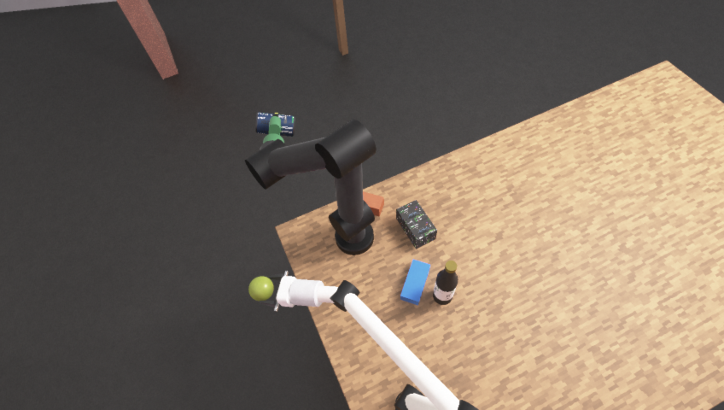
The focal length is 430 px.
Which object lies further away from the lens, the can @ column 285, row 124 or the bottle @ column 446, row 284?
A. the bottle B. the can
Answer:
B
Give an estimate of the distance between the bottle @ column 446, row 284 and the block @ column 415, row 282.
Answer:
0.5 ft
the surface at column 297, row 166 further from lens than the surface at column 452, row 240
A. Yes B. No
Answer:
B
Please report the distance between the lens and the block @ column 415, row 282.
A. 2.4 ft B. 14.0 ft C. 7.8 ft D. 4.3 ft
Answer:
D
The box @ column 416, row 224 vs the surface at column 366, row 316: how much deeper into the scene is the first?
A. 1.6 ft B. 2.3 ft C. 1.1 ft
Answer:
C
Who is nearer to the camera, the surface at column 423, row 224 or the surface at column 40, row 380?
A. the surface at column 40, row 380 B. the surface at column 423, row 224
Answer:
B
